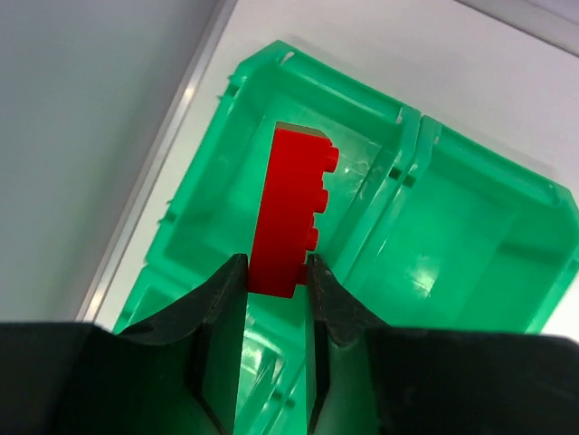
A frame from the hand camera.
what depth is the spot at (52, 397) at Roughly 0.032 m.
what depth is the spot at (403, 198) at Roughly 0.215 m.
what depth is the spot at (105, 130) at Roughly 0.288 m.
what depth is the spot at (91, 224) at Roughly 0.327 m.
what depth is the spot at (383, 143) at Roughly 0.278 m.
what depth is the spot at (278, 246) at Roughly 0.130 m.
